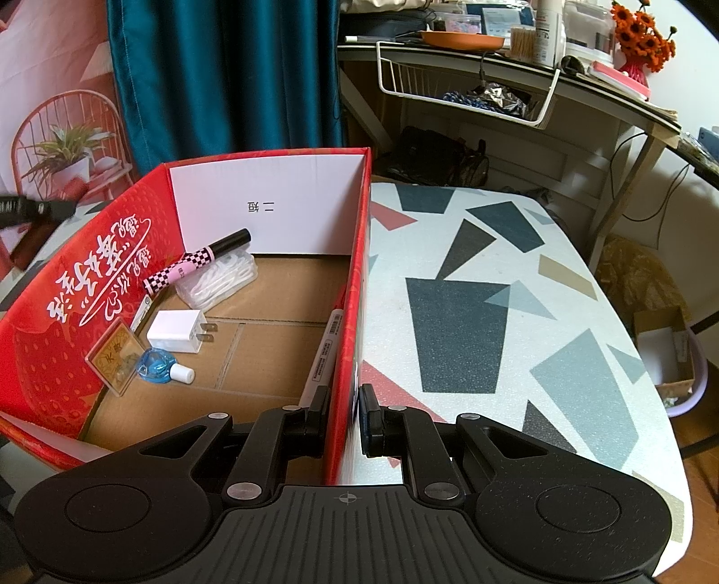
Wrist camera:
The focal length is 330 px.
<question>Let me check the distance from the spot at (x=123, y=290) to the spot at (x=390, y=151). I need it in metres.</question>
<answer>0.987 metres</answer>
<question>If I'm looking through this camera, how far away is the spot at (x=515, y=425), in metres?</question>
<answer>0.227 metres</answer>
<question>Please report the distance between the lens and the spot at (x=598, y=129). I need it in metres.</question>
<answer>0.775 metres</answer>
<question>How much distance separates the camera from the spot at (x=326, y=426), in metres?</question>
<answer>0.099 metres</answer>
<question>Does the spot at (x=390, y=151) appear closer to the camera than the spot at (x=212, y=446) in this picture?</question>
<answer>No</answer>
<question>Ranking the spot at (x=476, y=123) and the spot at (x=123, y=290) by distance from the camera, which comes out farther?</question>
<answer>The spot at (x=476, y=123)</answer>
